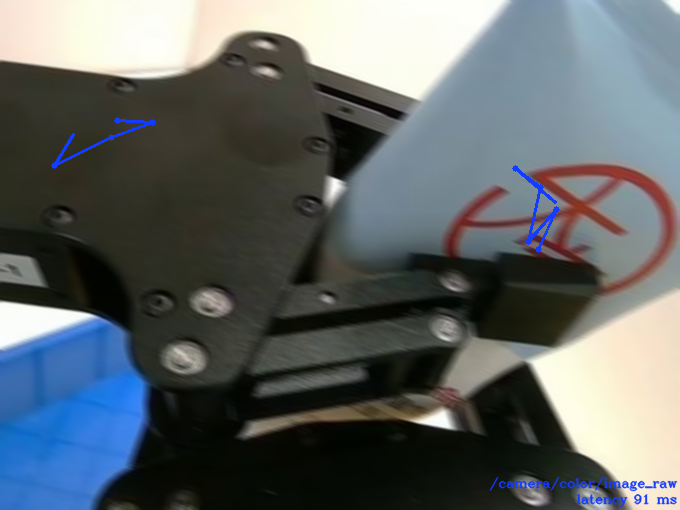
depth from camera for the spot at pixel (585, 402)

From the viewpoint of this photo, the spot at pixel (585, 402) is 51.6 cm away.

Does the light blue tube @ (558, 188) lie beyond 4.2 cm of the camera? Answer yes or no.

yes

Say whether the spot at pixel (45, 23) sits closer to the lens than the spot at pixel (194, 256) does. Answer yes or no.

no

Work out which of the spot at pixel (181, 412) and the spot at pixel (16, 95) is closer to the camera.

Measured from the camera, the closer of the spot at pixel (181, 412) and the spot at pixel (16, 95) is the spot at pixel (181, 412).

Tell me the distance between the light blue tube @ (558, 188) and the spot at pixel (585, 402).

The 3D distance between the light blue tube @ (558, 188) and the spot at pixel (585, 402) comes to 47.1 cm.

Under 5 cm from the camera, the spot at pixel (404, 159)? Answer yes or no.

no

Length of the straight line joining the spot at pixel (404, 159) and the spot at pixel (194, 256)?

Straight-line distance, the spot at pixel (404, 159) to the spot at pixel (194, 256): 4.4 cm.

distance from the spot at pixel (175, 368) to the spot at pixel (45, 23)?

Measured point to point, the spot at pixel (175, 368) and the spot at pixel (45, 23) are 80.7 cm apart.

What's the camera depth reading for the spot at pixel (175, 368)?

The spot at pixel (175, 368) sits 10.2 cm from the camera.

